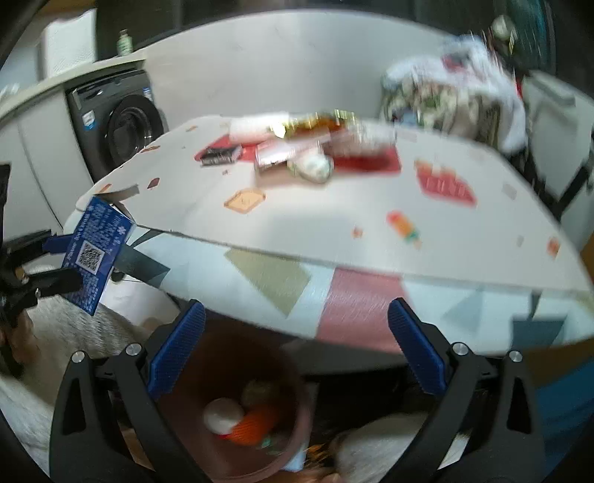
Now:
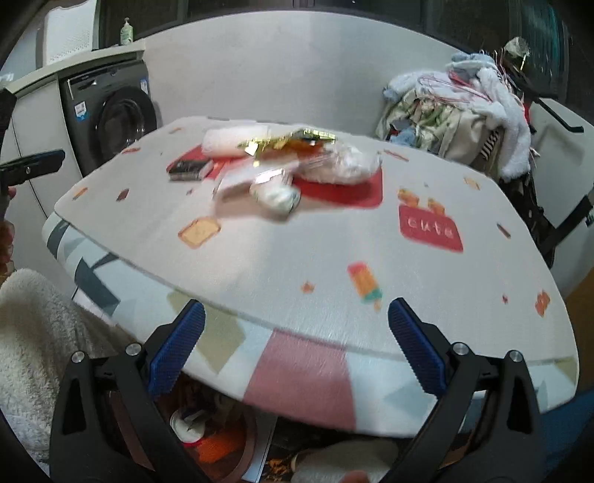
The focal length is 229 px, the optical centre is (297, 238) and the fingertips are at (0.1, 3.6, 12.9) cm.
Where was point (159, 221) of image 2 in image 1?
[201, 198]
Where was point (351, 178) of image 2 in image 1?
[374, 149]
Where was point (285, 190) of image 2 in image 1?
[321, 159]
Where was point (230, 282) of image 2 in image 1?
[286, 236]
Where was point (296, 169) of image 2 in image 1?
[326, 144]
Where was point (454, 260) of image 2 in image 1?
[472, 212]
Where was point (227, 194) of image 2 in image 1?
[264, 169]
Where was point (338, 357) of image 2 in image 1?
[396, 285]
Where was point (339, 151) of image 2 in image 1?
[360, 127]
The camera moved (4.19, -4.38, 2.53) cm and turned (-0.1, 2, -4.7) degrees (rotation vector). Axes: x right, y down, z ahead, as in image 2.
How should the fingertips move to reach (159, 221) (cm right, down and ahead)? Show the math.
Same point in image 1: (201, 198)
Lens distortion: too large to triangulate
Depth ~ 25.4 cm
Right of the camera ~ -17.6 cm
Down from the camera ~ -2.1 cm
From the fingertips = (right, down, depth) - fingertips = (-17.6, -2.1, 25.4) - (0.1, 3.6, 12.9) = (-17.7, -5.7, 12.5) cm
Between the fingers? no
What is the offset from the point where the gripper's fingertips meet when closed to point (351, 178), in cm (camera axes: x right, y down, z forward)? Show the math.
Same point in image 1: (374, 149)
Lens distortion: too large to triangulate
Depth ~ 28.0 cm
Right of the camera ~ 6.9 cm
Down from the camera ~ -7.6 cm
From the fingertips = (right, down, depth) - fingertips = (6.9, -7.6, 28.0) - (0.1, 3.6, 12.9) = (6.8, -11.2, 15.1) cm
Between the fingers? no
